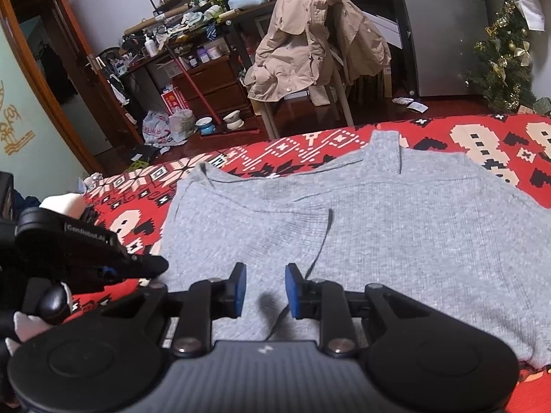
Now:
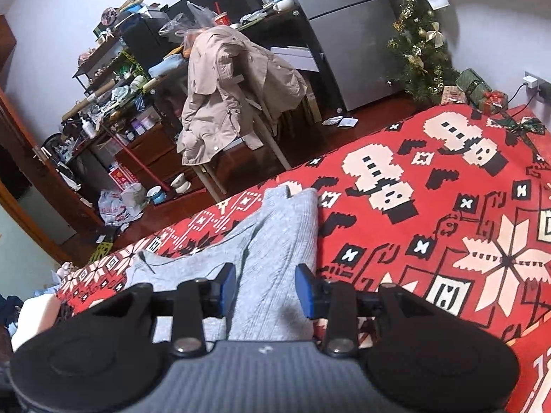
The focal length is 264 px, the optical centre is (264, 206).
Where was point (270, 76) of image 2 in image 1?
[358, 36]
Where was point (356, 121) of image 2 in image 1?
[426, 108]
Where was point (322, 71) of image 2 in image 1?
[405, 49]
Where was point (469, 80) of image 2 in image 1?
[546, 109]
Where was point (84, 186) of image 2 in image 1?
[132, 102]
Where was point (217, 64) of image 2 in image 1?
[311, 7]
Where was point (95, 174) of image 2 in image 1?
[145, 94]
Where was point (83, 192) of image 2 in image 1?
[130, 108]
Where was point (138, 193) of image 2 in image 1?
[187, 120]
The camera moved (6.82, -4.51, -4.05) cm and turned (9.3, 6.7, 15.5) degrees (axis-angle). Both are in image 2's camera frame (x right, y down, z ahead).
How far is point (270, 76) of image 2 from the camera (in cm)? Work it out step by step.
In image 1: (358, 36)
Lens distortion: too large to triangulate
Depth ≈ 96.0 cm
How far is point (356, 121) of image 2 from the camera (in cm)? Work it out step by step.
In image 1: (426, 108)
Lens distortion: too large to triangulate
Depth ≈ 135.8 cm
